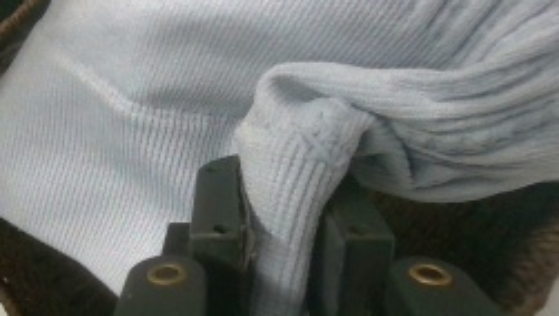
Query: Which is nearest the camera out of pixel (x=145, y=181) and pixel (x=252, y=268)?
[A] pixel (x=252, y=268)
[B] pixel (x=145, y=181)
Result: A
Query: Pixel (x=297, y=303) is it farther from camera than pixel (x=475, y=210)?
[A] No
[B] Yes
Result: A
Query: What is the distance between the camera and pixel (x=194, y=112)?
[A] 6.4 centimetres
[B] 10.9 centimetres
Result: B
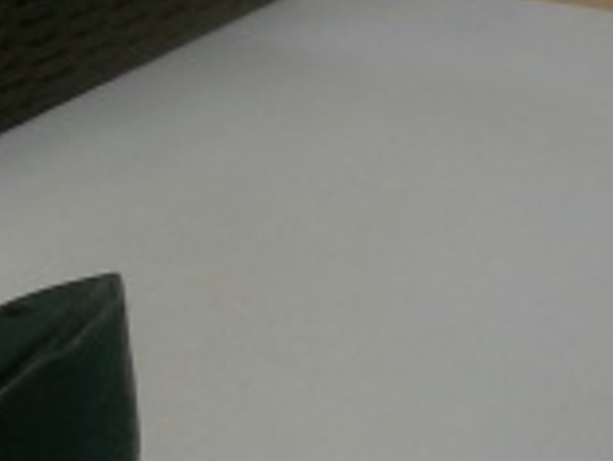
Query: Which is nearest the camera out of pixel (x=490, y=451) and pixel (x=134, y=287)?
[A] pixel (x=134, y=287)
[B] pixel (x=490, y=451)
Result: B
Query: Pixel (x=326, y=87) is it farther from camera than pixel (x=87, y=412)?
[A] No
[B] Yes
Result: B
Query: What is the distance between the camera and pixel (x=9, y=349)?
[A] 5.3 centimetres
[B] 7.7 centimetres
[C] 11.1 centimetres
Result: B
